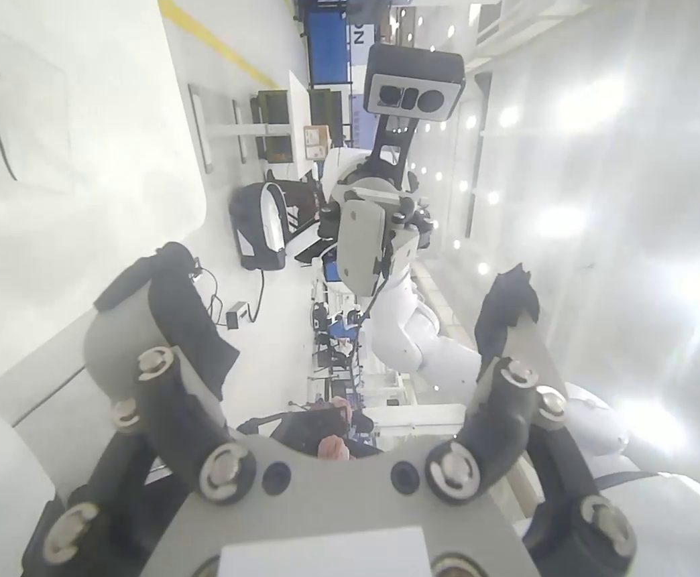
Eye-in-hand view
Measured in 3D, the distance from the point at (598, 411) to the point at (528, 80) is 6.298 metres.
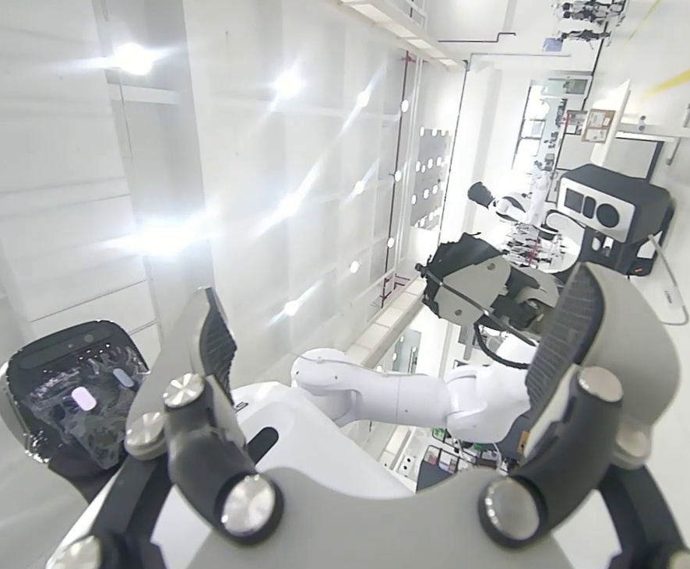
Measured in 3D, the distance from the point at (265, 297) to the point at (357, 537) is 5.544 metres.
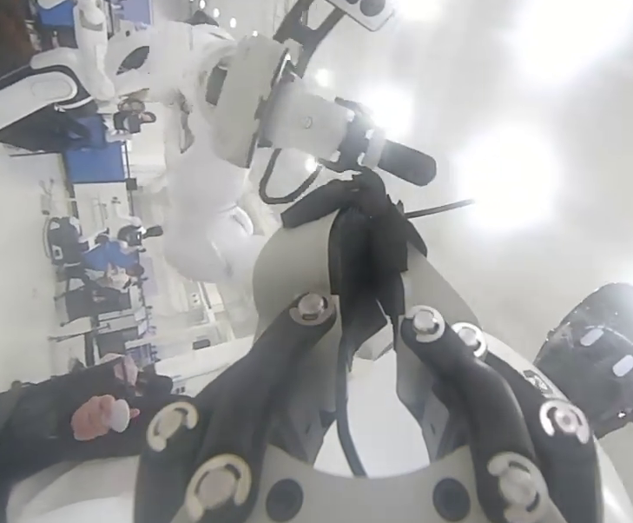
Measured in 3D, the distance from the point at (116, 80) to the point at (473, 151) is 3.718 metres.
